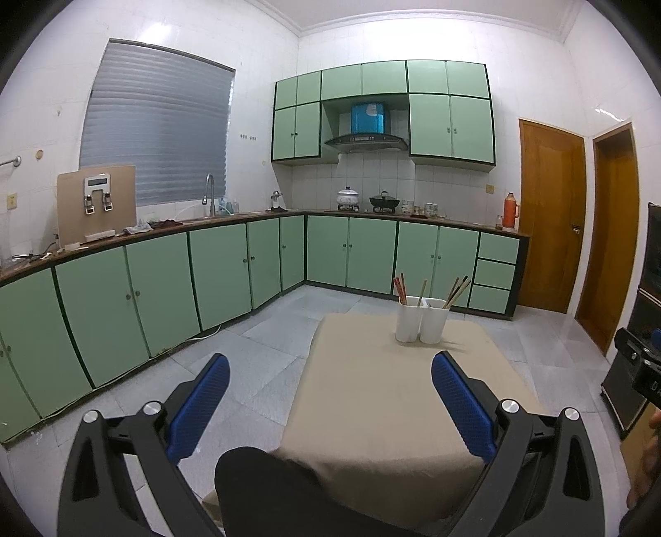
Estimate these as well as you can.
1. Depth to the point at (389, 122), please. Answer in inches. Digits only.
91.2
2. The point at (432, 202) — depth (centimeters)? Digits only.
243.0
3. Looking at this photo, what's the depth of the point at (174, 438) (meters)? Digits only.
0.064
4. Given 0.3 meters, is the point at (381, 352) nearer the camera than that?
no
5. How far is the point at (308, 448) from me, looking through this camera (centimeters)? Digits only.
37.6
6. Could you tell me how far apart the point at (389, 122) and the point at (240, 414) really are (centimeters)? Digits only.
288.6
